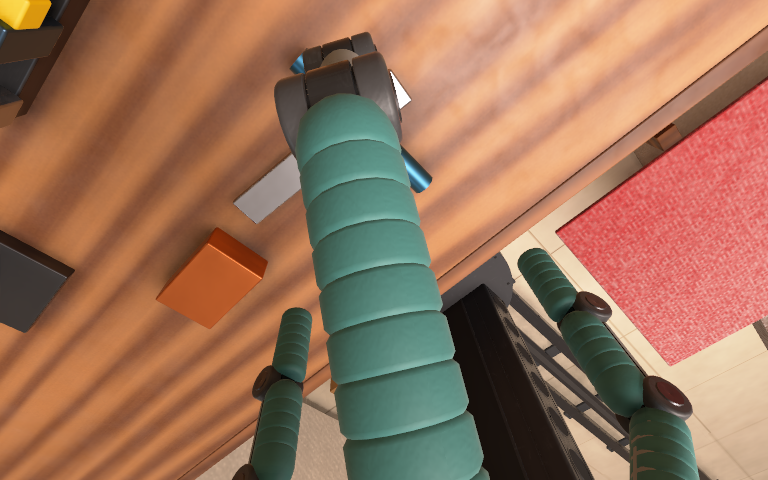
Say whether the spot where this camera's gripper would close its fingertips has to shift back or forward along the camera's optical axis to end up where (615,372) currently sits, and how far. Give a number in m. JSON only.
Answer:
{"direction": "back", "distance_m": 0.048}

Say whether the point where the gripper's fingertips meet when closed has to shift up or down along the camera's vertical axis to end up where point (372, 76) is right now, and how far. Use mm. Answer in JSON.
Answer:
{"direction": "up", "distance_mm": 20}

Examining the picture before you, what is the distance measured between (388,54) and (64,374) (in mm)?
511

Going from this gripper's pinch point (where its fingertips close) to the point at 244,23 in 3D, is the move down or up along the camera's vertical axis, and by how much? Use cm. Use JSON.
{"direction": "up", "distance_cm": 15.4}

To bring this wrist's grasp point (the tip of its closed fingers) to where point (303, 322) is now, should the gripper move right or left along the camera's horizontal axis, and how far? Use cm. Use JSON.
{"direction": "left", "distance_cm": 4.6}

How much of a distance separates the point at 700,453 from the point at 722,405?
0.456 meters

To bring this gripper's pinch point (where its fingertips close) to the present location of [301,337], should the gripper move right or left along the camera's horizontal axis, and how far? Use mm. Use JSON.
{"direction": "left", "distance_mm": 45}

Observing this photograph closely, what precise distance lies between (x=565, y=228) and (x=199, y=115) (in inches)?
13.66

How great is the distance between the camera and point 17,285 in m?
0.362

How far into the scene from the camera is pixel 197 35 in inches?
10.88

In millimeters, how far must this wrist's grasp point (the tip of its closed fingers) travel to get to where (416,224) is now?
124

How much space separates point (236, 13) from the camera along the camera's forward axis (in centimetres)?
27.1

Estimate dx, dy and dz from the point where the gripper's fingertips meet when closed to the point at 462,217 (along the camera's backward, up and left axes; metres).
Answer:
(-0.196, 0.018, -0.072)

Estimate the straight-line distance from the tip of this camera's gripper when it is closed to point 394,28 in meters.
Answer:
0.188

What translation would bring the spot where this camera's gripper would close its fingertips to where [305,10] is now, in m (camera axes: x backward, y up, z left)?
(-0.097, 0.162, 0.062)

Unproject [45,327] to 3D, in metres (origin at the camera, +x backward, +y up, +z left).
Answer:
(-0.408, -0.095, 0.366)

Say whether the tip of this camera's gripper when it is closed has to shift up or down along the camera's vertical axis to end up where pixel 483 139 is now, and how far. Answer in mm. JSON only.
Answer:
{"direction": "up", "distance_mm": 85}

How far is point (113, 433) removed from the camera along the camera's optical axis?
51.2 centimetres

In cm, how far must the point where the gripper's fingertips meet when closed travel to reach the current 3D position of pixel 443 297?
92.4

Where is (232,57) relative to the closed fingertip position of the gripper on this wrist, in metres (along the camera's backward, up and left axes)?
(-0.109, 0.134, 0.120)
